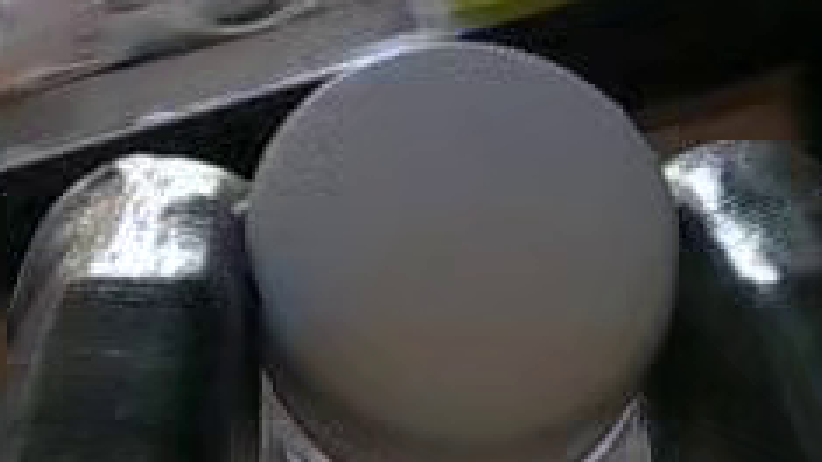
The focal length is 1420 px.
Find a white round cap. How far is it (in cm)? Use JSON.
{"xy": [463, 218], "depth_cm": 8.8}
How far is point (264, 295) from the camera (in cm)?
8.7
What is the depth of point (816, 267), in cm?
8.0
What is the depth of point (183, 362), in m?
0.07
